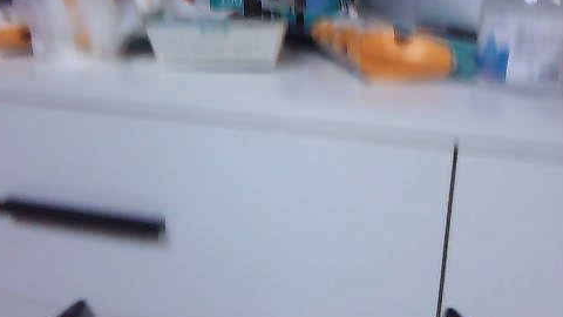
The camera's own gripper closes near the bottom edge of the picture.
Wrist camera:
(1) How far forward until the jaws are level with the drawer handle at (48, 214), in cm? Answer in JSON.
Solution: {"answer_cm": 27.0}
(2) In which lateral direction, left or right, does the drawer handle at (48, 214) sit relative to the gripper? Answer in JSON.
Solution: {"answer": "left"}
